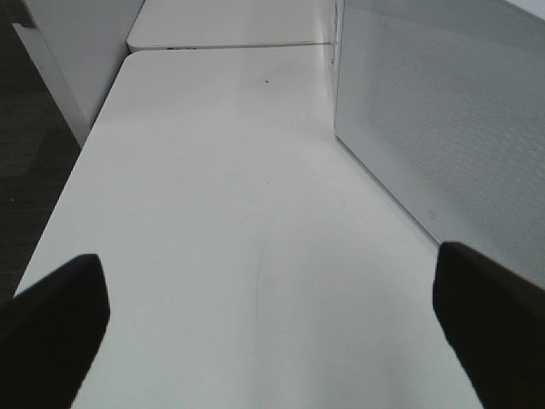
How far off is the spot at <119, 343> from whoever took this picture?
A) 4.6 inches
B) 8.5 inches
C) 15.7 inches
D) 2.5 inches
C
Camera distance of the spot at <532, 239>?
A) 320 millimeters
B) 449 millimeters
A
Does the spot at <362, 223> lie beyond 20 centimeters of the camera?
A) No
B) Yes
B
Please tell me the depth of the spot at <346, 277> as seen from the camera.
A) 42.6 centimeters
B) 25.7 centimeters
A
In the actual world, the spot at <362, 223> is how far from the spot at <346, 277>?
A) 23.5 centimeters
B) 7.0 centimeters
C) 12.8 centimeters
B
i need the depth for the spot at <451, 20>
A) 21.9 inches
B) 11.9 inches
B
